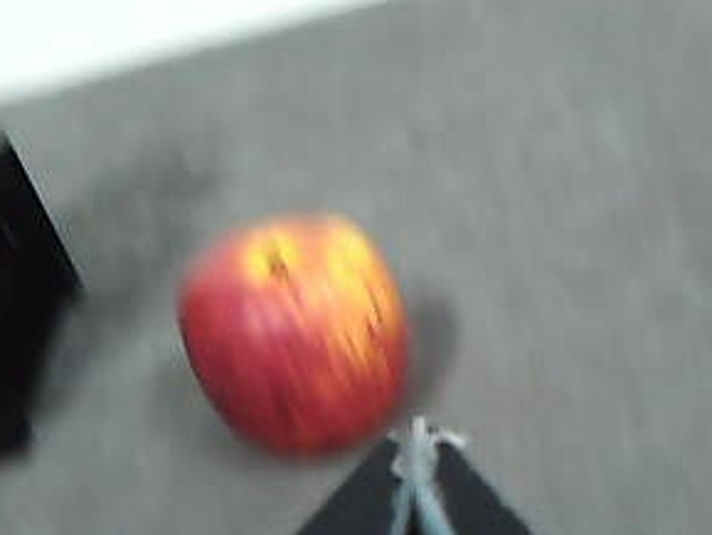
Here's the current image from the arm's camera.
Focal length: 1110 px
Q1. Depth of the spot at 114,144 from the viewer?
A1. approx. 0.67 metres

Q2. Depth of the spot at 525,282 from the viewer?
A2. approx. 0.43 metres

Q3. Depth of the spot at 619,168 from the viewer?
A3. approx. 0.48 metres

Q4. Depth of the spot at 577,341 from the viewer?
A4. approx. 0.39 metres

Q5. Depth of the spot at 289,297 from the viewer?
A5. approx. 0.35 metres

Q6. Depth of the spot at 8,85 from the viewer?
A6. approx. 0.79 metres

